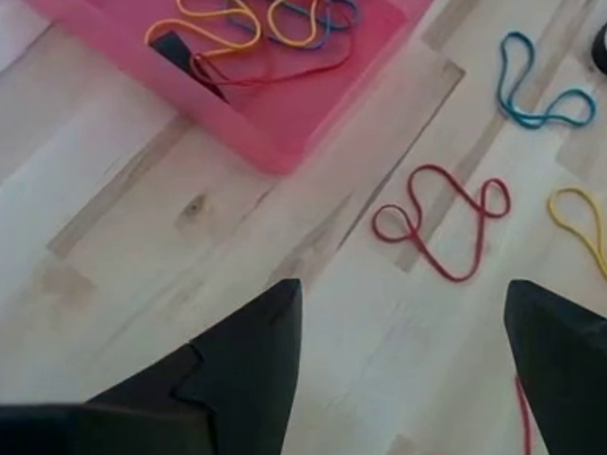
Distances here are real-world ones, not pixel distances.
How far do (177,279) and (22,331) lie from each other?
0.269ft

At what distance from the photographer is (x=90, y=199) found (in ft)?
1.02

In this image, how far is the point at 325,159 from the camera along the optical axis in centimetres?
33.4

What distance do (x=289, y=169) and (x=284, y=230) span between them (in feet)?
0.13

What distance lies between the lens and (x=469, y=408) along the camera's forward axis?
0.30 metres

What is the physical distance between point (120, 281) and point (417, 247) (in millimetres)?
177

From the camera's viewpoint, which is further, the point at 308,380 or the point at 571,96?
the point at 571,96

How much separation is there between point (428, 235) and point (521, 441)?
13.6cm

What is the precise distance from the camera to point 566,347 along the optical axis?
77 millimetres

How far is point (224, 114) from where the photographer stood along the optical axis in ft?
0.93

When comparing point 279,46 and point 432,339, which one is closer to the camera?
point 432,339

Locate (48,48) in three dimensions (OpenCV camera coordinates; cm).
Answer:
(-16.0, -11.4, 33.7)

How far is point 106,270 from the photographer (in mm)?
302

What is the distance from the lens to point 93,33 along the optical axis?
31.4cm

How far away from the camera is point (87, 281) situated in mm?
299

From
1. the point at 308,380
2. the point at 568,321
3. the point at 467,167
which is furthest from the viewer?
the point at 467,167

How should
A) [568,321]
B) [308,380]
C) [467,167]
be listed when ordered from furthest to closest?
[467,167], [308,380], [568,321]

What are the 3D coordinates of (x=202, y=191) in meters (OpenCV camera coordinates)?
(-0.060, -0.022, 0.320)

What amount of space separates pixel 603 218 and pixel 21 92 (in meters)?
0.39

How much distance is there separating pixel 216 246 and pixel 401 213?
0.12 meters

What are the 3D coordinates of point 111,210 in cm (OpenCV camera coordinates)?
(-11.1, -1.0, 31.2)

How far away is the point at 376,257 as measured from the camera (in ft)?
1.04

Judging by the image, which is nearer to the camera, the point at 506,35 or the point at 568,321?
the point at 568,321
